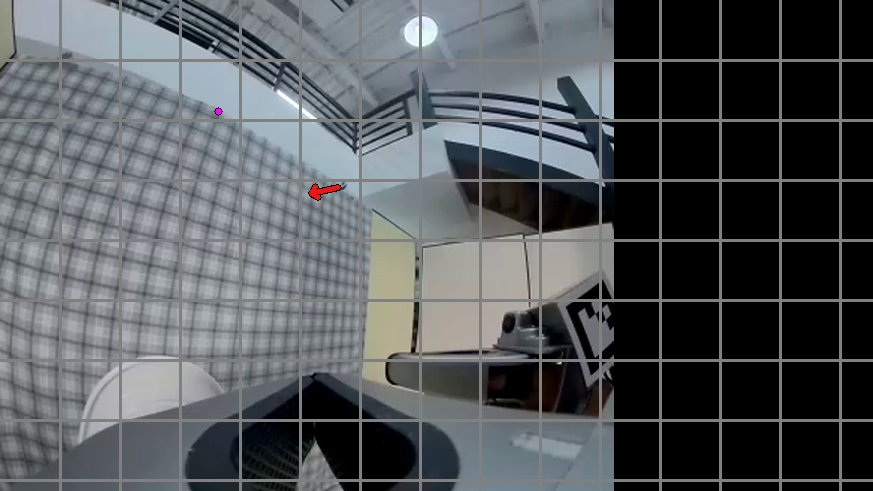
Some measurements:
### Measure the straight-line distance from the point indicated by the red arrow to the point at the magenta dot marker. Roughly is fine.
51 centimetres

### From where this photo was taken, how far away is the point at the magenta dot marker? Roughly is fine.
74 centimetres or so.

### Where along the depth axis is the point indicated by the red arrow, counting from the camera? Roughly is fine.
Close to 101 centimetres.

